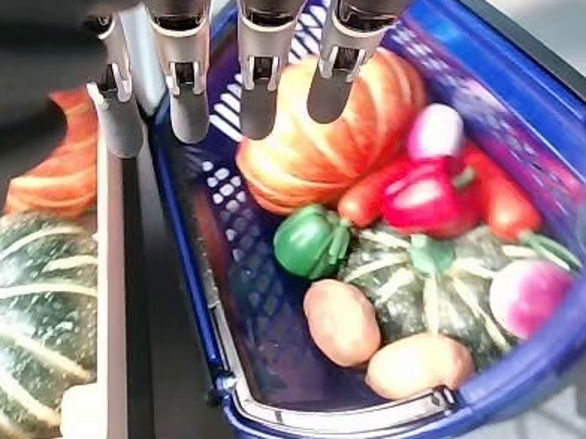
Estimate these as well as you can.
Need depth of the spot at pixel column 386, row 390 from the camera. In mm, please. around 436 millimeters
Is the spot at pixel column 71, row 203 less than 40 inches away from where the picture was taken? yes
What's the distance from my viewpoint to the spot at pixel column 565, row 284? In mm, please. around 436 millimeters
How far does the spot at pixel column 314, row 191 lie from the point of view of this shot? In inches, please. around 21.0 inches
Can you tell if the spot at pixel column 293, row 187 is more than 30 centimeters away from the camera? yes
